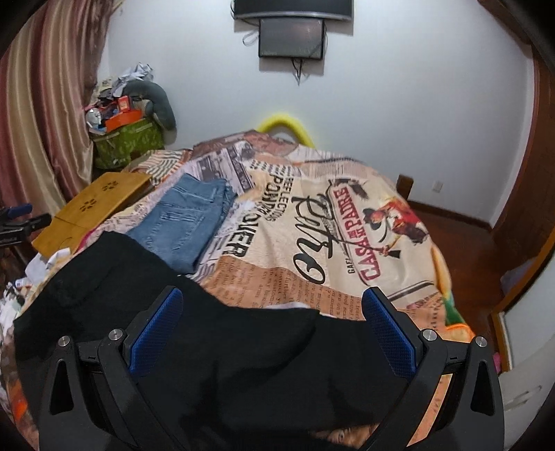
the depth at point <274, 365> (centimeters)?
It's roughly 17.9 cm from the lens.
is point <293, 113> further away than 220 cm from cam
Nope
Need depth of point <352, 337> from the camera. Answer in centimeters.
It's about 23.7 cm away.
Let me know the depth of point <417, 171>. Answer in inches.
Maybe 50.2 in.
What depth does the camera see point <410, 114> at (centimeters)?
I'd estimate 103.8 cm.
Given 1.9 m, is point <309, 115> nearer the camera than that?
Yep
